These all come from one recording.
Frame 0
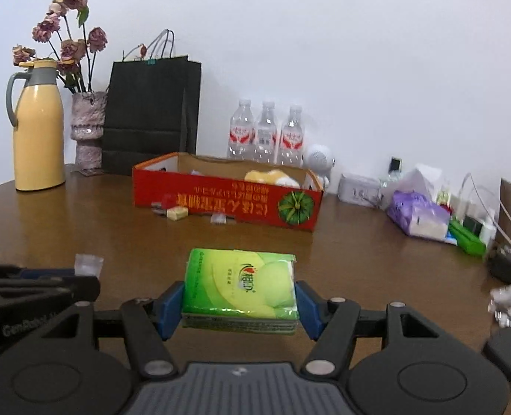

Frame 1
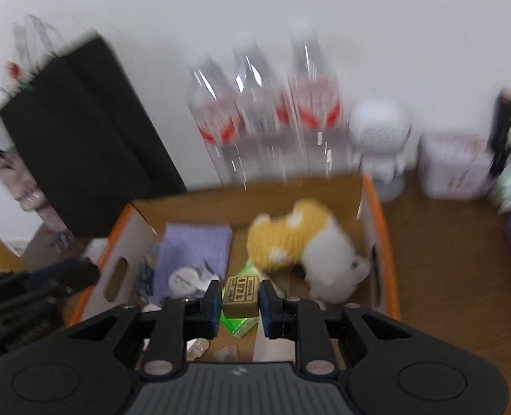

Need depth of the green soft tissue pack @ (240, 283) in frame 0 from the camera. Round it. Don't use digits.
Fourteen centimetres
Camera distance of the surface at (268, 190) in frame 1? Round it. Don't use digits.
Thirty-three centimetres
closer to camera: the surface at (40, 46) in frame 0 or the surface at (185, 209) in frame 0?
The surface at (185, 209) in frame 0
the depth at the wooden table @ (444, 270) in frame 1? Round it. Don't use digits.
Twenty-six centimetres
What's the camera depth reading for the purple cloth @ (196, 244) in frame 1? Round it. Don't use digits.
Thirty-seven centimetres
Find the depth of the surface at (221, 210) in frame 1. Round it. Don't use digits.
Thirty-seven centimetres
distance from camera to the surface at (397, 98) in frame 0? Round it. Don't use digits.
Sixty-seven centimetres
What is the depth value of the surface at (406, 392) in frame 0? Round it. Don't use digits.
Four centimetres
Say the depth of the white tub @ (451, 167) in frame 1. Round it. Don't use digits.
Thirty centimetres
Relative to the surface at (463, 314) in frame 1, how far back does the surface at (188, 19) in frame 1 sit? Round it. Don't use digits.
Nine centimetres
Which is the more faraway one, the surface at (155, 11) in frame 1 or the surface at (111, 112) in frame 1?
The surface at (111, 112) in frame 1
